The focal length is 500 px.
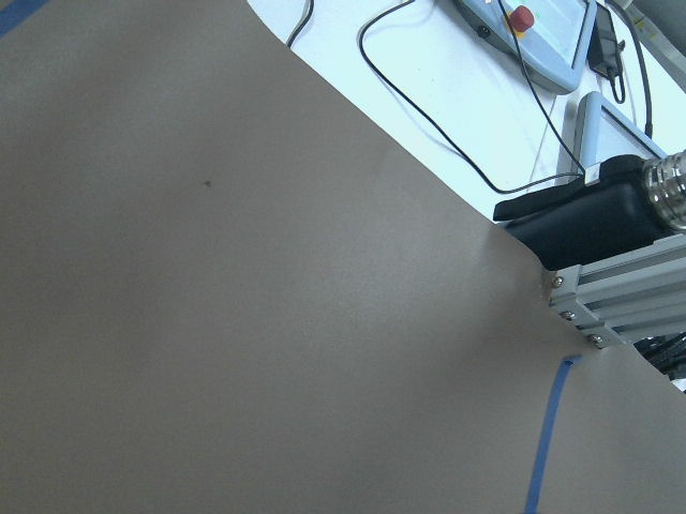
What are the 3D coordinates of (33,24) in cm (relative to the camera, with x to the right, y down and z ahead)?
(-15.4, -11.8, 24.6)

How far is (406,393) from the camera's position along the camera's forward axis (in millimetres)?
294

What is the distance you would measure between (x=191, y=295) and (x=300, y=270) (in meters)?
0.06

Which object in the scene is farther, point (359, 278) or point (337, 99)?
point (337, 99)

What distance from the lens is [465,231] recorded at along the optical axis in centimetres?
36.0

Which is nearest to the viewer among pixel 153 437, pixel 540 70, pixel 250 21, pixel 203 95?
pixel 153 437

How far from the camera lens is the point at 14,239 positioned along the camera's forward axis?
0.22m

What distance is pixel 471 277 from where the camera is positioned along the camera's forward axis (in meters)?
0.35

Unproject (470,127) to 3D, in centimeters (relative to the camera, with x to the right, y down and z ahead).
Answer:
(14.3, -15.0, 56.4)

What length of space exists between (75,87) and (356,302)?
7.33 inches

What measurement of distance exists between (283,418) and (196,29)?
8.94 inches

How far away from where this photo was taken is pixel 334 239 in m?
0.30

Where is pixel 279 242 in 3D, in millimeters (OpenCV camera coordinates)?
(-36, -10, 281)

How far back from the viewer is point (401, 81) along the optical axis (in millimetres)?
530

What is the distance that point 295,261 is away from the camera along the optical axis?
0.927ft

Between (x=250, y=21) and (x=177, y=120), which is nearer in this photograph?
(x=177, y=120)

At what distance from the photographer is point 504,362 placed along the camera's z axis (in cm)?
34.2

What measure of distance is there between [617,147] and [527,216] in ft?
1.15

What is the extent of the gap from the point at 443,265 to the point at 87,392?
0.736 feet

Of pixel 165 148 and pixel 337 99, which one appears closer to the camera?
pixel 165 148

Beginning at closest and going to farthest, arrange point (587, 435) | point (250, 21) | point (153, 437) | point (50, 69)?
point (153, 437) → point (50, 69) → point (250, 21) → point (587, 435)

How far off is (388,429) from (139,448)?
0.13 metres

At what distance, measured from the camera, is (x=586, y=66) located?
2.432 ft
